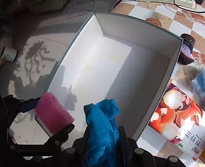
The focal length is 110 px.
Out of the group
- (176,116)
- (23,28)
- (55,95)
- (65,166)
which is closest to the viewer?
(65,166)

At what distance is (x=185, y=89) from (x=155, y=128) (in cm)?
13.7

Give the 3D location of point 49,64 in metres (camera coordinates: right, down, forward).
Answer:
(-0.568, -0.215, 1.134)

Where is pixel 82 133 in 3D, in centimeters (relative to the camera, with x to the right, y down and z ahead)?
(-5.4, 13.0, 27.4)

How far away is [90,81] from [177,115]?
8.82 inches

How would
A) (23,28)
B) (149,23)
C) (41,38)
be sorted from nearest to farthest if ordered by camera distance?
(149,23) → (41,38) → (23,28)

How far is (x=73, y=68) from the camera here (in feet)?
0.907

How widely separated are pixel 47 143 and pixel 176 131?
0.698 feet

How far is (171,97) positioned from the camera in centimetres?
18.0

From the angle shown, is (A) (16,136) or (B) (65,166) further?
(A) (16,136)

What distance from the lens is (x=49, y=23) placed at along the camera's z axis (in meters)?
1.331

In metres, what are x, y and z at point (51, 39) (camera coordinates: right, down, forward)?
(-0.614, -0.551, 1.219)

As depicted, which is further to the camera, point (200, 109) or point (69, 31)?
point (69, 31)

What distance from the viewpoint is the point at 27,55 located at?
53.55 inches

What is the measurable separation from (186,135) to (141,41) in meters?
0.236

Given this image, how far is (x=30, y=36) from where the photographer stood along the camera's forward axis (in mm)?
1443

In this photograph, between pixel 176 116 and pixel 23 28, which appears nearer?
pixel 176 116

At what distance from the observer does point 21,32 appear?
1.641m

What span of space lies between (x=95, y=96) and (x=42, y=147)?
19.4 centimetres

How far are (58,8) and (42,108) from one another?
1.490 m

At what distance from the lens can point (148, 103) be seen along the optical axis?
9.70 inches

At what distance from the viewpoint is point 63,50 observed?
110.3 cm

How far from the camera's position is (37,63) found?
1223 mm
